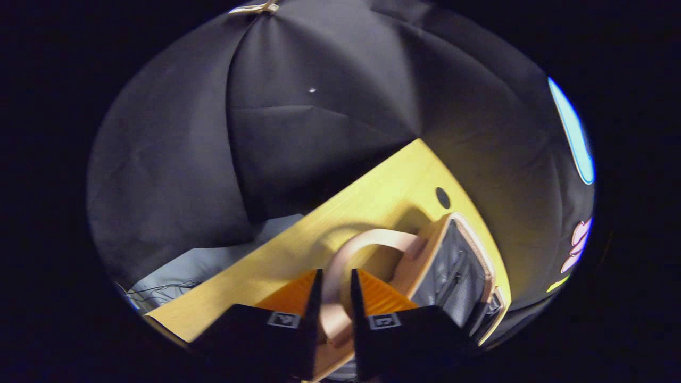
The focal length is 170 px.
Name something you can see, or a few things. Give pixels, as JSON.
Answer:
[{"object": "grey-lined lid", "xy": [452, 266]}]

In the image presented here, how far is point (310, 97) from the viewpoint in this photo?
0.29 metres

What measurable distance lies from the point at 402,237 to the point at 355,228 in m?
0.06

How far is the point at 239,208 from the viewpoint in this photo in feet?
1.29

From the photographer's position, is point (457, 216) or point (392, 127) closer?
point (457, 216)

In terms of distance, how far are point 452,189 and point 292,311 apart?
42.5 centimetres

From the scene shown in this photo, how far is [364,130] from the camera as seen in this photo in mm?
384

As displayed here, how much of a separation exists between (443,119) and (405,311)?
0.40 metres

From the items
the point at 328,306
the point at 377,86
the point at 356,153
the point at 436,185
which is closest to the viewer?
the point at 328,306

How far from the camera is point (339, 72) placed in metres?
0.24

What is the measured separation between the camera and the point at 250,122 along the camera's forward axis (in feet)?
0.89

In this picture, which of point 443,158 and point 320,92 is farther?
point 443,158

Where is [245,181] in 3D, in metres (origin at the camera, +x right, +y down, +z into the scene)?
(-0.233, -0.036, 0.371)

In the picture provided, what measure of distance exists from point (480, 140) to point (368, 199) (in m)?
0.29

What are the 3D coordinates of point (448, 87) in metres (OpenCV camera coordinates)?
(0.214, -0.238, 0.218)

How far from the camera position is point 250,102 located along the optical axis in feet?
0.77

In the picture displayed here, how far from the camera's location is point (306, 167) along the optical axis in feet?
1.41

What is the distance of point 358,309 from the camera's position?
77 mm
